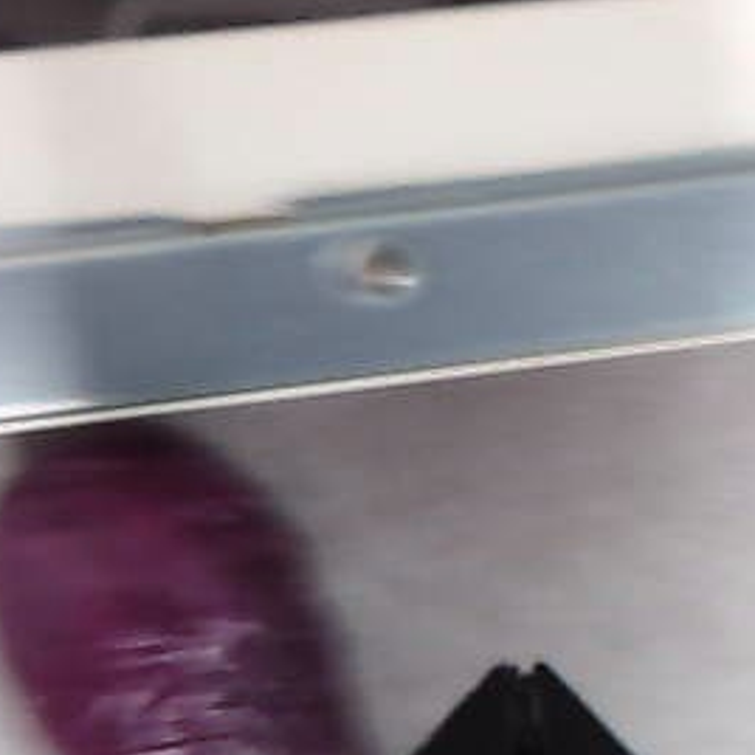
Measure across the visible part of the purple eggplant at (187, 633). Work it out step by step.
Actual span ≈ 4.4 cm
Edges: (47, 735), (300, 551)
Span in the image = √((300 - 47)² + (735 - 551)²) = 313 px
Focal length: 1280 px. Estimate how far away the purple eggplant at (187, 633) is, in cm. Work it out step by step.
Depth = focal length · actual span / span in the image = 1280 · 4.4 / 313 = 18.0 cm
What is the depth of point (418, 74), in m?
0.150
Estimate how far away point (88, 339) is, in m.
0.150
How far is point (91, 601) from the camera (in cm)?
17.5
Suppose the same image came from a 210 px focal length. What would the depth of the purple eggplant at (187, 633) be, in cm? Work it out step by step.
Depth = focal length · actual span / span in the image = 210 · 4.4 / 313 = 3.0 cm
